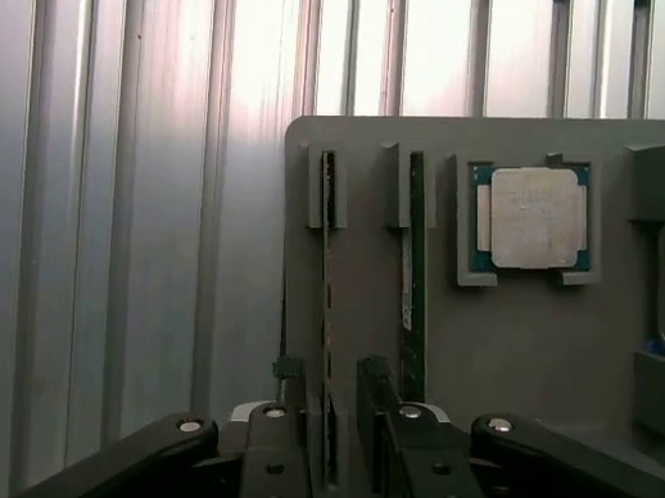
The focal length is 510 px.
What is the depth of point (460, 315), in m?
0.23
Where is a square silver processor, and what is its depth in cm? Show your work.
Pixel: (538, 204)
Opposite edges: (478, 218), (586, 218)
Apparent size = 586 − 478 = 108 px
Actual size ≈ 4.8 cm
Distance from the camera = focal length × actual size / apparent size = 510 × 4.8 / 108 = 22.7 cm
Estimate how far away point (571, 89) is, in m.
0.24
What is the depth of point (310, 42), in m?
0.24
